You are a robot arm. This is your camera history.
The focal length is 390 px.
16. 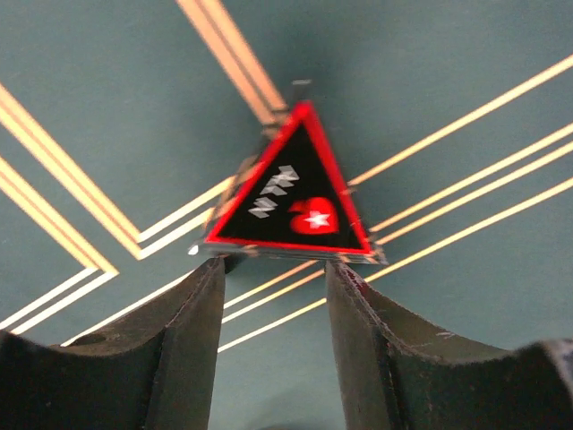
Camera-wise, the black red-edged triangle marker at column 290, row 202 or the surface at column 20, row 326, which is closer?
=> The black red-edged triangle marker at column 290, row 202
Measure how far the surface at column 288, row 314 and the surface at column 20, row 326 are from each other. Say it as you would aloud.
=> Twelve centimetres
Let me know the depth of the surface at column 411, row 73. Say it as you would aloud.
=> Twelve centimetres
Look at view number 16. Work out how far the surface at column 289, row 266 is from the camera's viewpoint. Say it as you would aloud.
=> Fifteen centimetres
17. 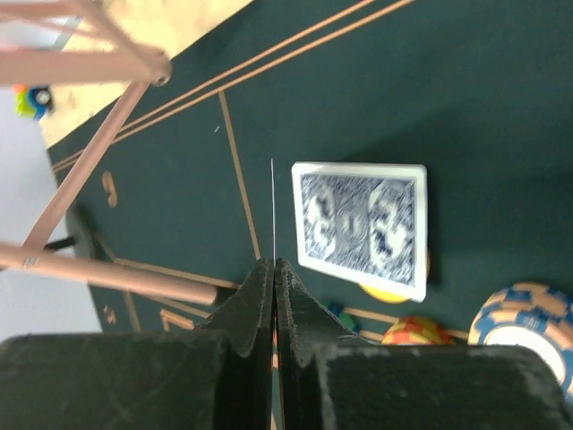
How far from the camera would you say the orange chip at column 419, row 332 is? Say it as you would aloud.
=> Nineteen centimetres
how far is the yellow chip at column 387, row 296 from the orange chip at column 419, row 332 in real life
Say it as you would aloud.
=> Three centimetres
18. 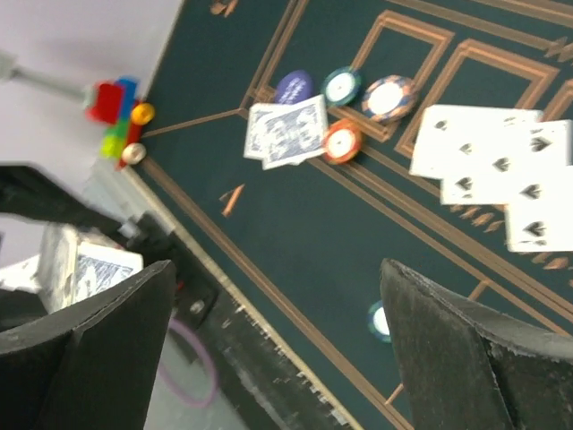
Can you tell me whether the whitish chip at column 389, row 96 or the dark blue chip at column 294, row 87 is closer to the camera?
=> The whitish chip
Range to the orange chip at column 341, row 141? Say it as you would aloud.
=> Thirty-nine centimetres
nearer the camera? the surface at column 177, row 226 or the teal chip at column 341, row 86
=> The teal chip at column 341, row 86
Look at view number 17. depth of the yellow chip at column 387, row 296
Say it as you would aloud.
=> Twenty-one centimetres
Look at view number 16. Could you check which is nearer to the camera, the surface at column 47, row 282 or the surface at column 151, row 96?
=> The surface at column 151, row 96
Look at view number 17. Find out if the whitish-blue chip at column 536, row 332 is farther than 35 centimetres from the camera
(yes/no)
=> No
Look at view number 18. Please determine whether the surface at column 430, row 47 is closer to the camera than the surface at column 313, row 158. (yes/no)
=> Yes
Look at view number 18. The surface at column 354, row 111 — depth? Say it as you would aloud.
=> Forty centimetres
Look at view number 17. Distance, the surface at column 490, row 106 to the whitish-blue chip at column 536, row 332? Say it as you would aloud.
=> Nine centimetres
